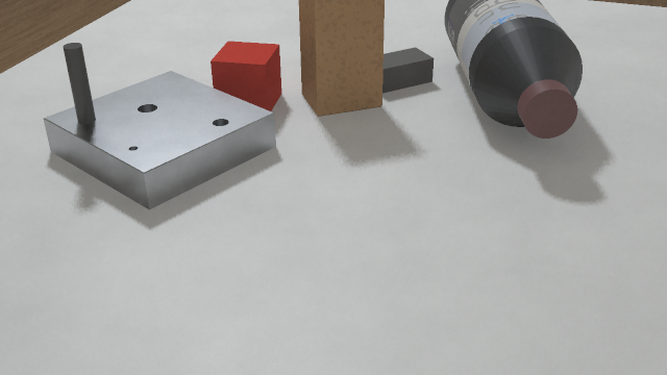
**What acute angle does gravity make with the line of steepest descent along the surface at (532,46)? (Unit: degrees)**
57°

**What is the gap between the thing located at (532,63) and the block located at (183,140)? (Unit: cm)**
12.2cm

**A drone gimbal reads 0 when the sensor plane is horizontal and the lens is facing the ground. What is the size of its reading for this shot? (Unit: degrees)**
59°

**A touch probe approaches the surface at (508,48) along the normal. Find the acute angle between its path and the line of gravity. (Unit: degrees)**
46°

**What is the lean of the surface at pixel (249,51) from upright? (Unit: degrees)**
90°

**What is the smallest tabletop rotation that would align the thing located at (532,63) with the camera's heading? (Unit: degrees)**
2°

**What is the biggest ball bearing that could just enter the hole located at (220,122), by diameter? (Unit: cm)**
1.0cm

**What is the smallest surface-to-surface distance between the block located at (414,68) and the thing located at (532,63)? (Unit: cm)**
1.5cm

